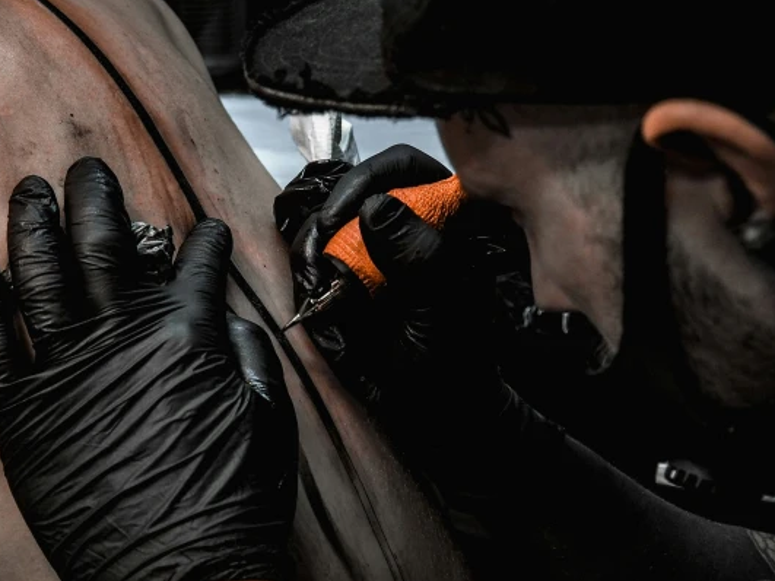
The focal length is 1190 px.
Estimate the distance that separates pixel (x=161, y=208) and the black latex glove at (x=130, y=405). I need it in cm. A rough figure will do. Around 13 cm.
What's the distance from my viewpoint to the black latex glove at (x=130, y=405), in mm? I'd say 525 mm.
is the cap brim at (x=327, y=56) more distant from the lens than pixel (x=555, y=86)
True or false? true
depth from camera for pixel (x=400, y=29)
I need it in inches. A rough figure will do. Approximately 18 in.
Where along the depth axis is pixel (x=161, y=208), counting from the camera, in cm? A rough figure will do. Depth: 61 cm.
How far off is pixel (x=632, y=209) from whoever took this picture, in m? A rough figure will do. The depth is 0.47 m.
